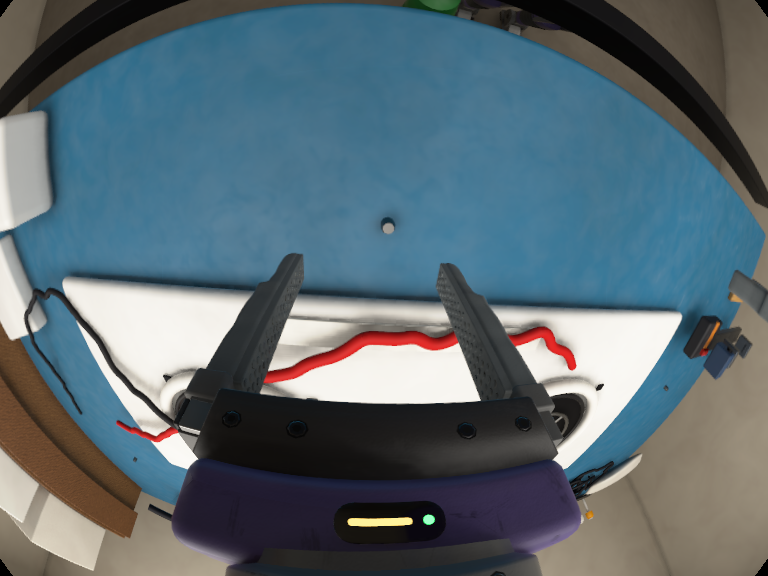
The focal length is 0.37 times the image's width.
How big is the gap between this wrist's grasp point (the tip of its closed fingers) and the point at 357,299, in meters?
0.17

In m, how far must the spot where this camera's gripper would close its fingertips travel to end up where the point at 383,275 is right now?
0.17

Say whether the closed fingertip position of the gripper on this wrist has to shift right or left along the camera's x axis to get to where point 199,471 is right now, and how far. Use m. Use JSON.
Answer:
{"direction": "left", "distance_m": 0.028}

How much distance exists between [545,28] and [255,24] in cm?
84.5

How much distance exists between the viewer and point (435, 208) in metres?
0.30

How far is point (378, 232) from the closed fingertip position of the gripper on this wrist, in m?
0.15

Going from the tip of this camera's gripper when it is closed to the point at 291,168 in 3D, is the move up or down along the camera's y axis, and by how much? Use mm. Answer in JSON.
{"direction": "up", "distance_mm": 115}

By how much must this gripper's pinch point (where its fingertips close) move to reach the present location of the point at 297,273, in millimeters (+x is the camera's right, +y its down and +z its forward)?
(-39, 3, -22)

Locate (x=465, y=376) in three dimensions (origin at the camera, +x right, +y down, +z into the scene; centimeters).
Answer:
(11.9, 12.9, 38.7)

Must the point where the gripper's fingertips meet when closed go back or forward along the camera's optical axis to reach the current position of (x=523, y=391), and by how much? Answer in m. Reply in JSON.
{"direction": "back", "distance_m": 0.090}

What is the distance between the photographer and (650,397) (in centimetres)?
59.4

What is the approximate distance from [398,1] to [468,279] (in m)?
1.04

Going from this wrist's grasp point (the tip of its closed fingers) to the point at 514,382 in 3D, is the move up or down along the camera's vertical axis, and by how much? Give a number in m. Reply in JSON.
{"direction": "down", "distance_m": 0.041}

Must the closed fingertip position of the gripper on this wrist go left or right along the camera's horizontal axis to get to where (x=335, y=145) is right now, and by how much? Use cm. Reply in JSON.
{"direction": "left", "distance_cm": 4.2}

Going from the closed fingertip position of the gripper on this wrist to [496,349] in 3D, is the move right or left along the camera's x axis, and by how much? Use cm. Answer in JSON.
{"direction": "right", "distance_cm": 4.9}

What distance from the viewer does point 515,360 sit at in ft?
0.30

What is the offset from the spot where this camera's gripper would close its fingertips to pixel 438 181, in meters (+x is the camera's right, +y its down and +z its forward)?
(0.066, -0.103, 0.116)

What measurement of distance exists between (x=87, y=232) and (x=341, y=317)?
448 mm

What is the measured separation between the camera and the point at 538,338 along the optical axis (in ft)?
1.09

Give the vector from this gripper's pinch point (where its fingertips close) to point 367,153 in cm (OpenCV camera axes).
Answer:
(-0.9, -12.7, 9.9)
